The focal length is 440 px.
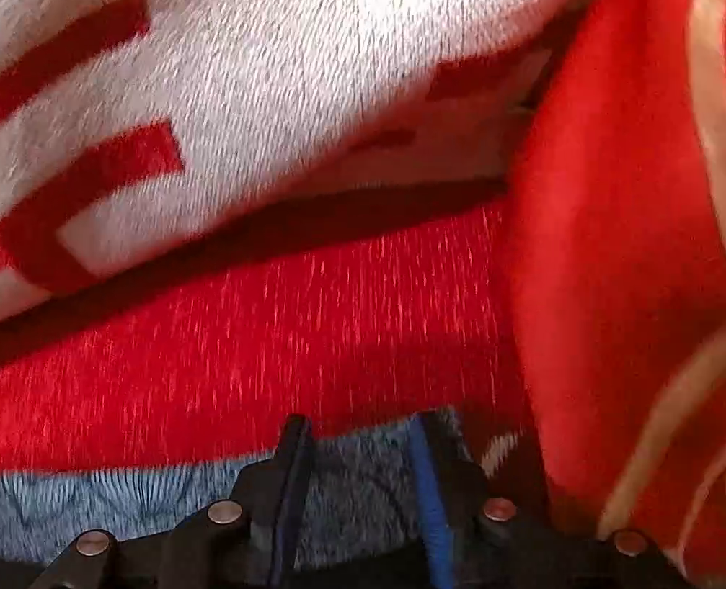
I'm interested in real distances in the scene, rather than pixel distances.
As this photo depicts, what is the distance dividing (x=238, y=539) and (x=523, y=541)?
0.179 ft

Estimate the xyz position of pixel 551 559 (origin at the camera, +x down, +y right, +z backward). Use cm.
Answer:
(4.6, 3.4, -6.3)

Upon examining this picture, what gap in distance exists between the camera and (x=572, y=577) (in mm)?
59

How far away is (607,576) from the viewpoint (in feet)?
0.188

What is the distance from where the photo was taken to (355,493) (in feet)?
0.407

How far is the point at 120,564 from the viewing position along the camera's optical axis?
2.47 inches

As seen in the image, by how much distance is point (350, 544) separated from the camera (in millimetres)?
118

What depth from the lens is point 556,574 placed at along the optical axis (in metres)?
0.059

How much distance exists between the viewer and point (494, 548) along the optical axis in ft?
0.233

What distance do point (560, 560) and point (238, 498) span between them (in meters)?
0.066

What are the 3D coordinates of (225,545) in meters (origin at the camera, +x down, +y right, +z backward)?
(0.048, -0.026, -0.072)

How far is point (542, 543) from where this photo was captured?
67 mm

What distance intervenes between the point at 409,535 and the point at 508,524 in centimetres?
5.6

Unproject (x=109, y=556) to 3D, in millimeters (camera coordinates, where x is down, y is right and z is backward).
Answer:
(48, -47, -62)

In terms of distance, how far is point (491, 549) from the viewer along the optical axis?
2.78 inches
